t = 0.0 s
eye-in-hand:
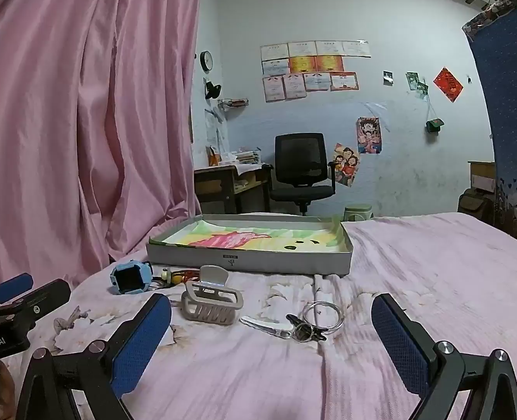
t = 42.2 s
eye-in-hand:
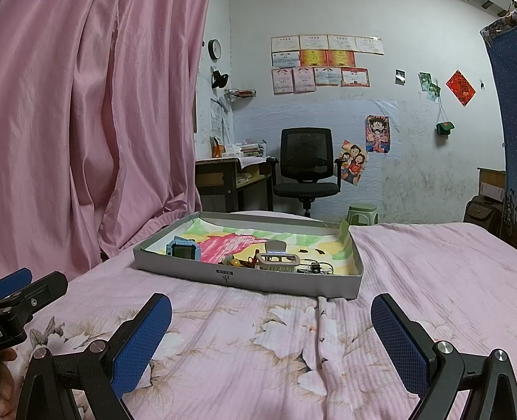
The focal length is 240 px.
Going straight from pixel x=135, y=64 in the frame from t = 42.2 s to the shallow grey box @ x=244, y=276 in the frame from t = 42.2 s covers 3 feet.
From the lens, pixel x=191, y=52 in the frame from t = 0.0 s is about 4 feet away.
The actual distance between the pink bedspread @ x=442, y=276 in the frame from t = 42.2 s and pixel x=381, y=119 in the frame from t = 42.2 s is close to 7 feet.
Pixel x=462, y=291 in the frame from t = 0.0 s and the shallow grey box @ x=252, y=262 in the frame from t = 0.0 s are 1 foot apart.
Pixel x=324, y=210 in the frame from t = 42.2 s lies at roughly 7 feet from the camera.
